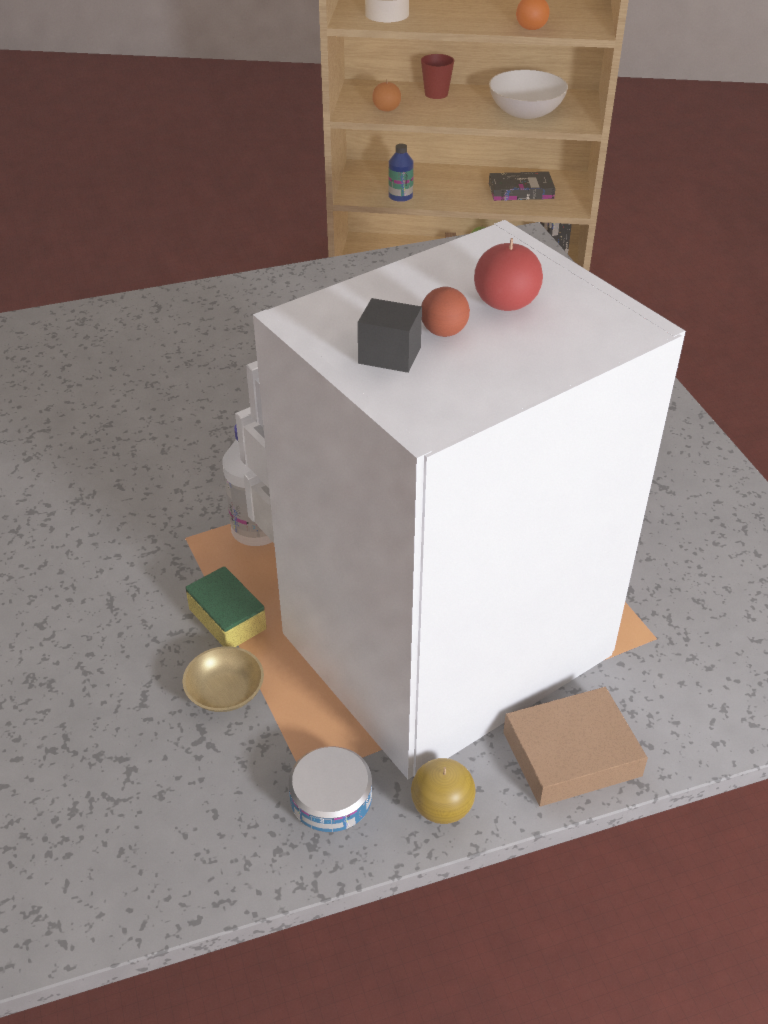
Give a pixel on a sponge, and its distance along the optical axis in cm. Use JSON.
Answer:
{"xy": [226, 607], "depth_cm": 128.5}

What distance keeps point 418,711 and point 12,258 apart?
2.497m

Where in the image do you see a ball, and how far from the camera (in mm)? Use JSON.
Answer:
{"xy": [445, 311], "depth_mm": 949}

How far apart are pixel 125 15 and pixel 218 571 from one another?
349.1 cm

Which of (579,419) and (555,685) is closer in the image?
(579,419)

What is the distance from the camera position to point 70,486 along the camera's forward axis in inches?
59.02

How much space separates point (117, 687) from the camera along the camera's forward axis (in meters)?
1.251

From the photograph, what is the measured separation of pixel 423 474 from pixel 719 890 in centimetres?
117.6

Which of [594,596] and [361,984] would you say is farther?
[361,984]

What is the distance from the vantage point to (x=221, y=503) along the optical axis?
1475mm

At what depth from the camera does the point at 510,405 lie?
0.909m

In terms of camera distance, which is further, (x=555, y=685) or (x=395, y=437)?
(x=555, y=685)

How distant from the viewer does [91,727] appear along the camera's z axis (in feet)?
3.973

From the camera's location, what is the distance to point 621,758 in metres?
1.141

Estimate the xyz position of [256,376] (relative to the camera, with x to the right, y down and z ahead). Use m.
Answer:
(-0.130, -0.138, 1.125)

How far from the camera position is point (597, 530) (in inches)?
43.04

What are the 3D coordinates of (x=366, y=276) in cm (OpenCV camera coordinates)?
(-1.7, -22.5, 105.4)

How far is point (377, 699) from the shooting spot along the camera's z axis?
44.92 inches

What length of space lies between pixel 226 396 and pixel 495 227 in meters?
0.638
